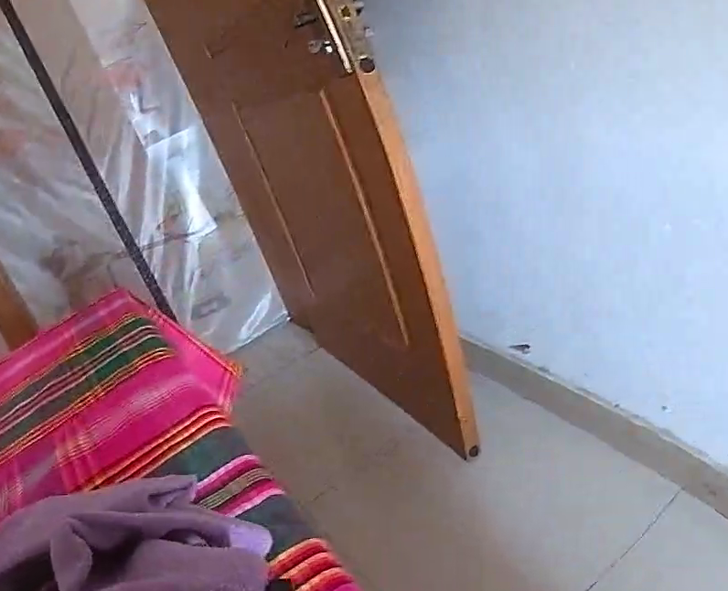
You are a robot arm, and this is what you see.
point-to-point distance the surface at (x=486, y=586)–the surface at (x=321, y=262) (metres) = 0.9
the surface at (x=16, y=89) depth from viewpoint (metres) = 1.4
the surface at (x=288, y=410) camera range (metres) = 1.5
